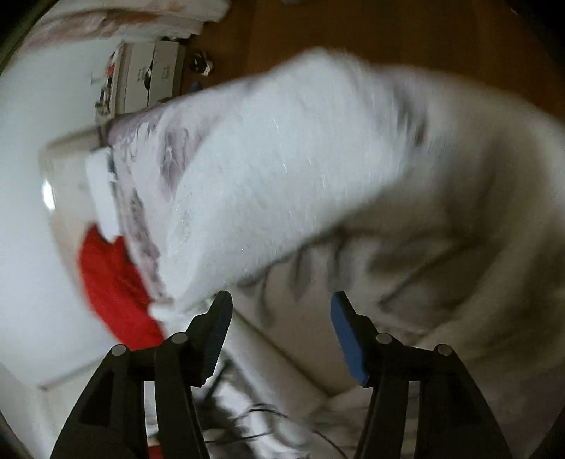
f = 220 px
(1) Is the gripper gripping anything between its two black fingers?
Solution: No, nothing between them
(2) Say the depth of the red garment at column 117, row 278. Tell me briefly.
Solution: Close to 110.1 centimetres.
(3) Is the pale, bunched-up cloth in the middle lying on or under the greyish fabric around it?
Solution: On
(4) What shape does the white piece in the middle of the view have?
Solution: It is a long, irregular shape with soft, rounded edges.
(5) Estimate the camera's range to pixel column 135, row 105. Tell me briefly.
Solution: It's about 101.0 centimetres away.
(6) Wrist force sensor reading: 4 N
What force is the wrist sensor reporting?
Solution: The wrist sensor is reporting a force of 4 N.
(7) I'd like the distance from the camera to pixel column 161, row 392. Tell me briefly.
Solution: It's 4.7 centimetres away.
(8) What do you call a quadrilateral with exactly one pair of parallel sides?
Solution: A trapezoid (or trapezium)
